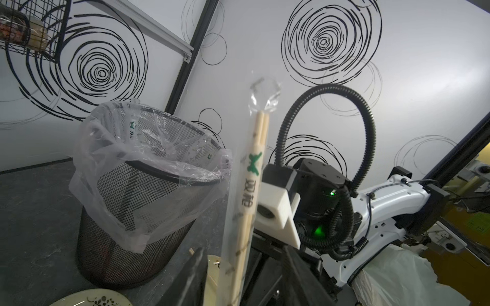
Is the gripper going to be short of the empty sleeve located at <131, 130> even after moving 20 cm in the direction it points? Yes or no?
yes
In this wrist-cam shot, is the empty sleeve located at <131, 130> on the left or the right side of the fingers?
left
